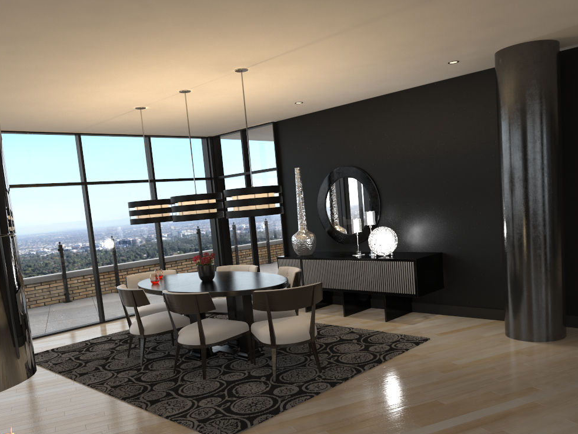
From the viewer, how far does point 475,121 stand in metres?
5.83

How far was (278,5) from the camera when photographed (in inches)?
133

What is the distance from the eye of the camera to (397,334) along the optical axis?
5480mm

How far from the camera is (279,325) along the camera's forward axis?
15.0 ft

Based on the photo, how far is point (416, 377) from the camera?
4178mm

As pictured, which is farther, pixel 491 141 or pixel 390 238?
pixel 390 238

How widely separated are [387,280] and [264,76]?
2.66m

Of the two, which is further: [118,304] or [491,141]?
[118,304]

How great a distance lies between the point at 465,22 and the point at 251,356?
3355 mm

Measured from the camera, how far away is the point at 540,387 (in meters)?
3.75

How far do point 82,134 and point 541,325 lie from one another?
248 inches

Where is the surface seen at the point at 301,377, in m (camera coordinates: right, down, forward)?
(0.11, 1.38, 4.35)

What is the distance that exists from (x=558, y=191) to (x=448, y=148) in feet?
4.91

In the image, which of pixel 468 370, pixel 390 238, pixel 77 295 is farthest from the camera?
pixel 77 295

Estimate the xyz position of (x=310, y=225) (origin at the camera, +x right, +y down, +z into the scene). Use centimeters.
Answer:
(32, 13, 765)

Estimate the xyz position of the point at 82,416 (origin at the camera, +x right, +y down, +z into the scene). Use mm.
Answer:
(-1619, 1555, 3931)

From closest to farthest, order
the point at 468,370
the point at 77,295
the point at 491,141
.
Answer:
the point at 468,370 < the point at 491,141 < the point at 77,295

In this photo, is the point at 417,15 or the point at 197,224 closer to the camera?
the point at 417,15

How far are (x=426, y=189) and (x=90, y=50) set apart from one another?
13.2 ft

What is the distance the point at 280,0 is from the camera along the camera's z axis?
331 cm

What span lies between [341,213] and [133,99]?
3.08 m

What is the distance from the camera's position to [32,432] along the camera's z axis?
146 inches

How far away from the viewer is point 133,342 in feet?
20.0
